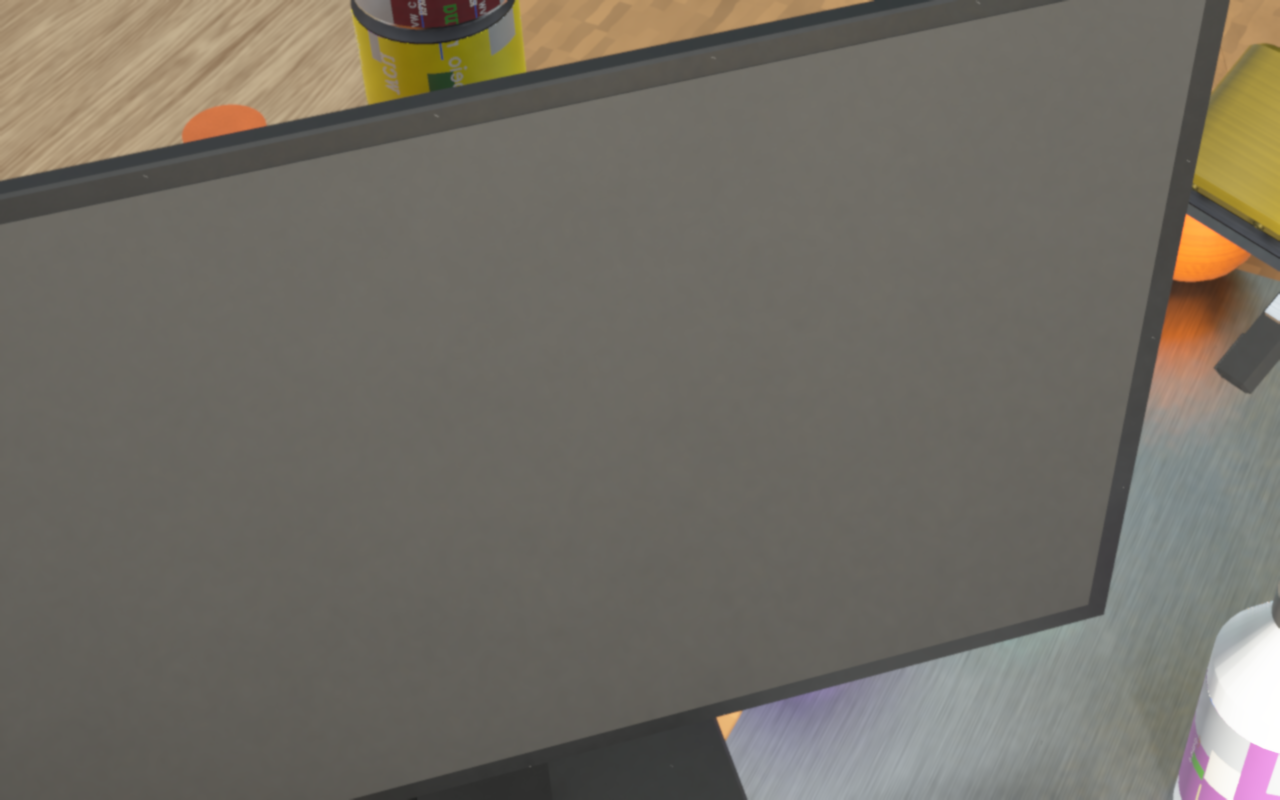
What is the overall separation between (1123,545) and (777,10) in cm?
47.1

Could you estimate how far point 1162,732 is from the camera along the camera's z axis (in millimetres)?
887

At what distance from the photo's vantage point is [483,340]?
63.1cm

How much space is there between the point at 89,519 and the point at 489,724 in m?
0.201

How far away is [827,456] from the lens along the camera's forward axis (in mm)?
719

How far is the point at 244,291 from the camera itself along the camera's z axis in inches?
23.22

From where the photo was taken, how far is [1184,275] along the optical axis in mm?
1060

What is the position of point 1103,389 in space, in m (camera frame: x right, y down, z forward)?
(0.171, -0.004, 0.736)

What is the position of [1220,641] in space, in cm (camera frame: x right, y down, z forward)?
(22.9, 9.5, 78.9)

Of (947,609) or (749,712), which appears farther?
(749,712)

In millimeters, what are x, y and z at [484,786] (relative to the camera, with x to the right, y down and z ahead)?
(-64, 159, 820)

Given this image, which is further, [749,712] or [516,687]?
[749,712]

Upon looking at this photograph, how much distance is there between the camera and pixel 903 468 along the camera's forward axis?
736 mm

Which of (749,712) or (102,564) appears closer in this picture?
(102,564)

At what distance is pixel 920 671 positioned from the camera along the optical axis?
91.5cm

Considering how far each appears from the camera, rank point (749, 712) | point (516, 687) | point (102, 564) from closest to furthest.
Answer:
point (102, 564) → point (516, 687) → point (749, 712)

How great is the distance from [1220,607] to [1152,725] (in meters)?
0.078

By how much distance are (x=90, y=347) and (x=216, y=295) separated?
40 mm

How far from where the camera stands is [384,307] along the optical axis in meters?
0.610

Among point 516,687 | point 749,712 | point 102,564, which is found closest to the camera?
point 102,564

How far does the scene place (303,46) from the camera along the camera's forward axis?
282.9 cm

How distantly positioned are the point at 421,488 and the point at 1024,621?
0.947ft

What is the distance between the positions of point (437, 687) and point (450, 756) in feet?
0.150
